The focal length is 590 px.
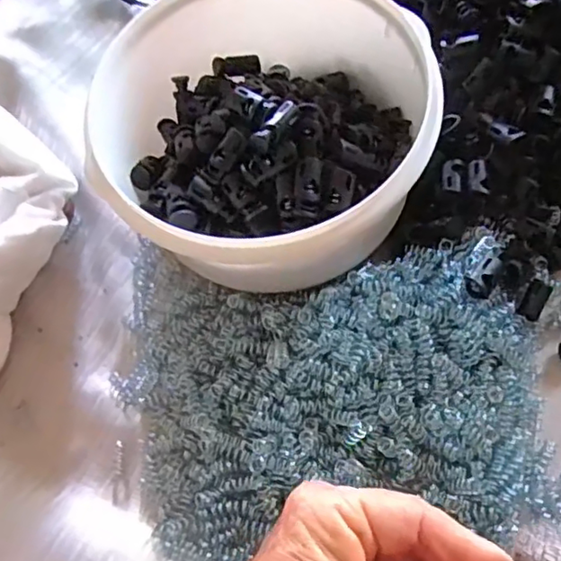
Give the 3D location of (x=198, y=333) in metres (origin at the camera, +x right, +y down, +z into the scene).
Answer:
(-0.042, 0.027, 0.307)

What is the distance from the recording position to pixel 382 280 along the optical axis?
0.295 m

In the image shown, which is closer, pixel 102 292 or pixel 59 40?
pixel 102 292

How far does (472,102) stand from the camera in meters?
0.312

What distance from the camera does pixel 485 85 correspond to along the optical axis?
30.9 cm

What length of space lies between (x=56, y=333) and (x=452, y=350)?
0.212m

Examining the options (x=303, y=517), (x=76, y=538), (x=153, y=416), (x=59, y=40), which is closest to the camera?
(x=303, y=517)

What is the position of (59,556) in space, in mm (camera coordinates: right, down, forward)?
(-98, 123, 264)

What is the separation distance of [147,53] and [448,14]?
0.526 feet

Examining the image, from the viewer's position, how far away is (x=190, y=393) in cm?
28.7

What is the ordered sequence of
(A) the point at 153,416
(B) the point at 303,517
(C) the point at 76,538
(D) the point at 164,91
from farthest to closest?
(D) the point at 164,91 → (A) the point at 153,416 → (C) the point at 76,538 → (B) the point at 303,517

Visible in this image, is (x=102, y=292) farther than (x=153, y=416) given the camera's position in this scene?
Yes

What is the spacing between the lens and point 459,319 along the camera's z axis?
0.279 m

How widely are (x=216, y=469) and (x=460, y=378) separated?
0.400 ft

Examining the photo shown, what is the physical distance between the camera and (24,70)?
0.395m

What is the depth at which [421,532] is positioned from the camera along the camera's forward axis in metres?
0.211

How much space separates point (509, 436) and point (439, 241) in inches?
4.03

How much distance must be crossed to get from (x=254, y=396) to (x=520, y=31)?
0.227 metres

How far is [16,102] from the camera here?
1.287ft

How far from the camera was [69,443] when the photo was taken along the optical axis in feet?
0.982

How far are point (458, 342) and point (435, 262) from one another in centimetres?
4.3

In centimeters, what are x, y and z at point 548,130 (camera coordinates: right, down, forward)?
(13.8, -7.7, 30.1)

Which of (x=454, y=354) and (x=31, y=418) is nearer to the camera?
(x=454, y=354)
